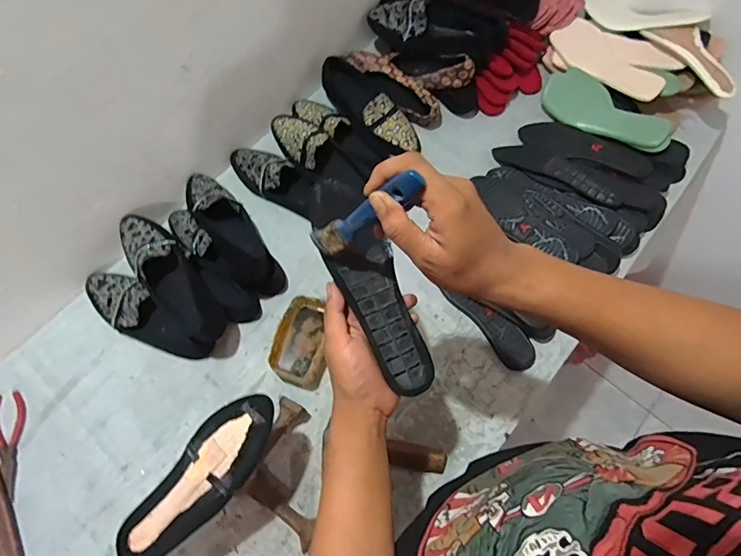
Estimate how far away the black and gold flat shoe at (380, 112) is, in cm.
87.8
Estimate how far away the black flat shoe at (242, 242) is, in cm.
77.3
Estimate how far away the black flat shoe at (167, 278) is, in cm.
70.7
